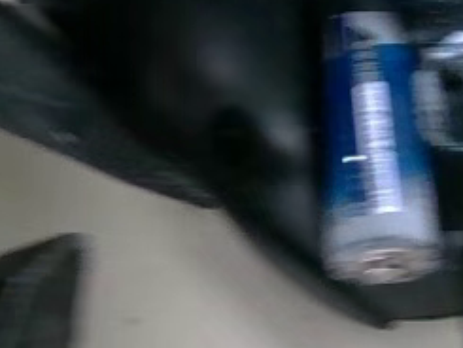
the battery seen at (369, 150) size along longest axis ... 1.6in
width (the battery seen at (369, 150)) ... 0.6in
